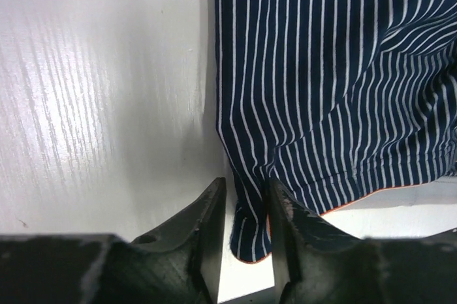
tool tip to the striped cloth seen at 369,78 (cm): 9.8
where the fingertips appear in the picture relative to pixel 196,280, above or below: above
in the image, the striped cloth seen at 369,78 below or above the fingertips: above
